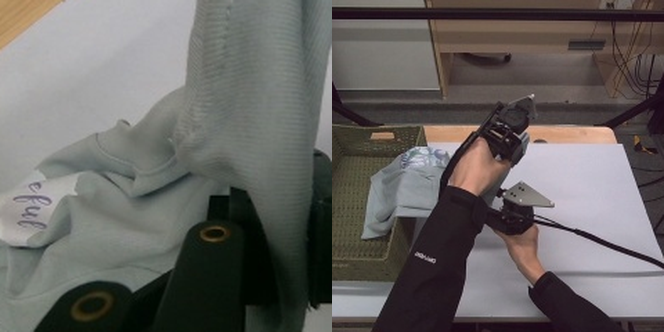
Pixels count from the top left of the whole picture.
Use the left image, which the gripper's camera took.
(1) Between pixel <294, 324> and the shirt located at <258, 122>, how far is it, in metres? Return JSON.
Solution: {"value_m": 0.048}
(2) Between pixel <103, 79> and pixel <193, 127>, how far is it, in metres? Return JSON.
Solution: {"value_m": 0.277}
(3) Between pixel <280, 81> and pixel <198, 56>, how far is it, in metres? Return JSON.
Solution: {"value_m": 0.023}
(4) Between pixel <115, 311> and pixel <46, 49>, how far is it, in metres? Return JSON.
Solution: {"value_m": 0.353}
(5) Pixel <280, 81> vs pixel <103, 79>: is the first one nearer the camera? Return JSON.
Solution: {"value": true}
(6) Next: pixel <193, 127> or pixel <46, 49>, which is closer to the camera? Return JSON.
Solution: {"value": "pixel <193, 127>"}
